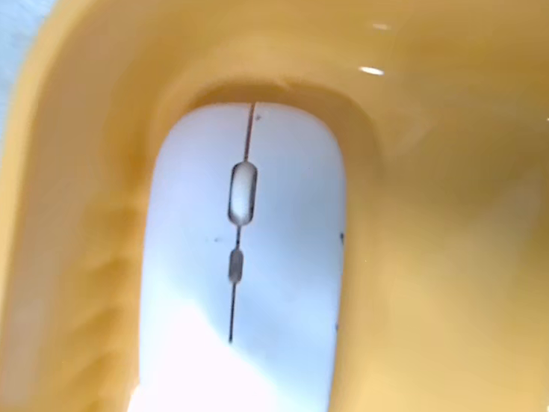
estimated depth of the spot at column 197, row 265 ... 13.5 centimetres
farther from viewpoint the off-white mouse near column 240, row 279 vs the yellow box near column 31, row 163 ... The off-white mouse
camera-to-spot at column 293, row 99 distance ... 15.3 centimetres
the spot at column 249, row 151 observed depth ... 13.8 centimetres
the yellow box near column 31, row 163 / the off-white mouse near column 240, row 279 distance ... 6.0 centimetres
